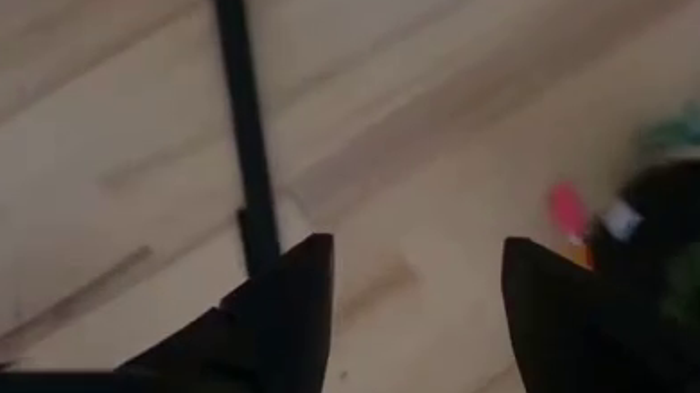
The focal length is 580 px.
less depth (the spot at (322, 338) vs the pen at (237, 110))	the spot at (322, 338)
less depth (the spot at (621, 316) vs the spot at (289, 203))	the spot at (621, 316)
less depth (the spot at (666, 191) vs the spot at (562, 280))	the spot at (562, 280)
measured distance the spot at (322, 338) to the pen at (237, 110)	12.0cm
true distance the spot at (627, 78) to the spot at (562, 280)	18.5cm
